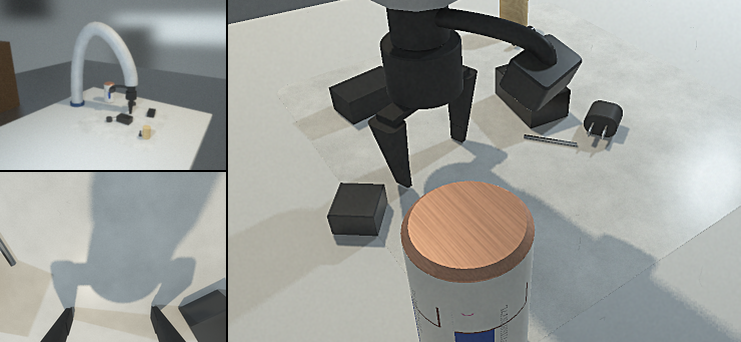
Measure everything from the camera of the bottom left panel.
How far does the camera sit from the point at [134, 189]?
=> around 0.105 metres
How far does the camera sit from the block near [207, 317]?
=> around 0.121 metres
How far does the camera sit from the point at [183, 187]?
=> around 0.106 metres
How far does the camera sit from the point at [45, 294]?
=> around 0.134 metres
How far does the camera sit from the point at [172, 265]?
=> around 0.128 metres
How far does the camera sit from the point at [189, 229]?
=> around 0.117 metres
